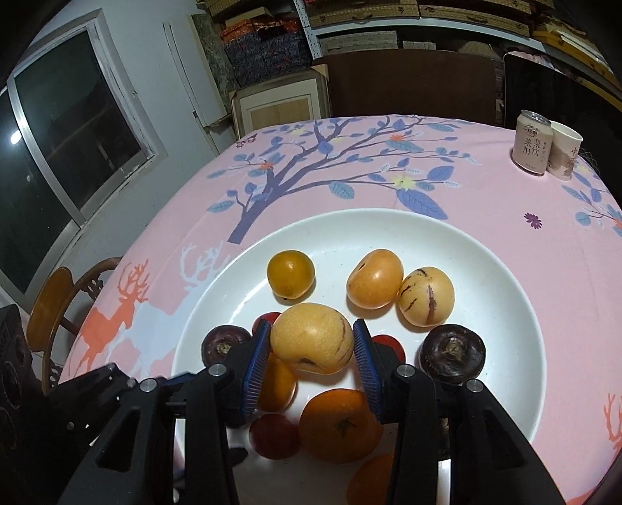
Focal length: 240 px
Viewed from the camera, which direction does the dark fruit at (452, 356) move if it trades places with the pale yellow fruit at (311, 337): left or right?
Left.
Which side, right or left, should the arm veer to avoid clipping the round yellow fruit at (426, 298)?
Left.
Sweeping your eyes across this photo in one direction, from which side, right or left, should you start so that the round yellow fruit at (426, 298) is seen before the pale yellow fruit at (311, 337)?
Right.
